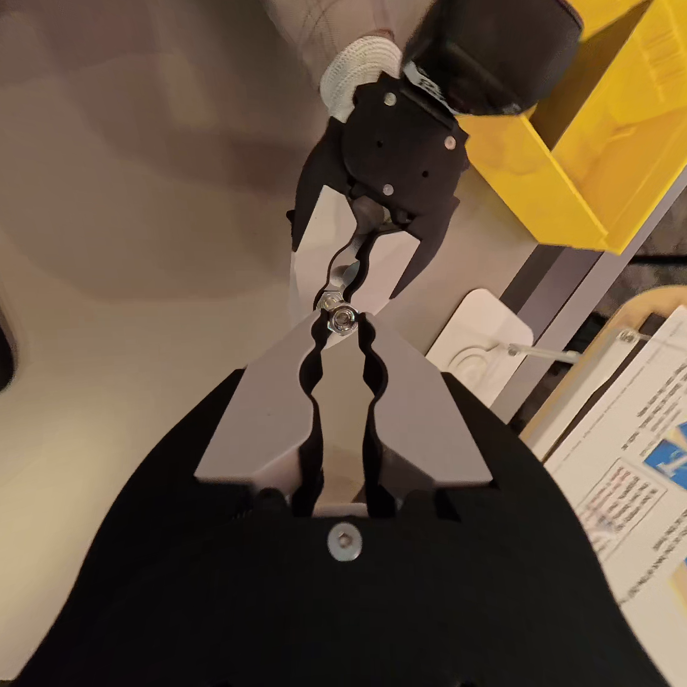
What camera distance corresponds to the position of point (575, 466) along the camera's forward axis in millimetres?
270

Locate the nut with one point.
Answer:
(329, 299)

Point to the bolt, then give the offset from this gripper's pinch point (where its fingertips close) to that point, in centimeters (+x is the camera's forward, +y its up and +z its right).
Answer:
(342,319), offset (-1.1, -0.3, -0.1)

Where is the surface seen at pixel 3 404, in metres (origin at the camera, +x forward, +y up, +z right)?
(0.283, -0.060, -0.333)

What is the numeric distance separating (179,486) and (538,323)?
0.540 meters

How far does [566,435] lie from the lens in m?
0.275

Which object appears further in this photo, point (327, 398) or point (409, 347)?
point (327, 398)

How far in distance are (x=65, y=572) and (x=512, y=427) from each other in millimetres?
2111

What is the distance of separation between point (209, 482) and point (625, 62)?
0.581 meters

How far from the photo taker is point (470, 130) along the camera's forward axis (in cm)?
30.6

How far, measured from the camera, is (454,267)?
0.391 m

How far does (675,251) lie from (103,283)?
3.416m

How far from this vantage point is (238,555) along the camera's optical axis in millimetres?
48

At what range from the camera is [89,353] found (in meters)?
0.292

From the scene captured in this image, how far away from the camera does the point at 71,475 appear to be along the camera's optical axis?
320mm

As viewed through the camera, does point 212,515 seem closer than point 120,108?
Yes

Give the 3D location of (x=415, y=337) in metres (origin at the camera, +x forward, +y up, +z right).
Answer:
(0.404, 0.008, 0.101)

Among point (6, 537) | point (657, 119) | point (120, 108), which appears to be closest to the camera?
point (120, 108)

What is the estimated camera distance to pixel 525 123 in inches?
10.03

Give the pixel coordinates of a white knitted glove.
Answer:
(353, 87)
